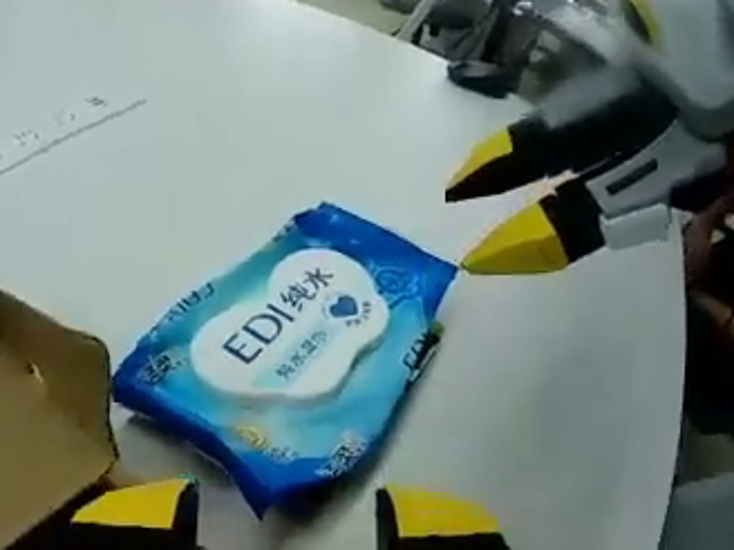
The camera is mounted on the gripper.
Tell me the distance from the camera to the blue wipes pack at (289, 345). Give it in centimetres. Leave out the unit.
22.2
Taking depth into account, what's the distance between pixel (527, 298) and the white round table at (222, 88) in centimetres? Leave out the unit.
36.7
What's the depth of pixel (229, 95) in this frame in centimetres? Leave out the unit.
45.0
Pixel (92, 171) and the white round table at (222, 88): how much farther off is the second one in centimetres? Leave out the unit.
13.3
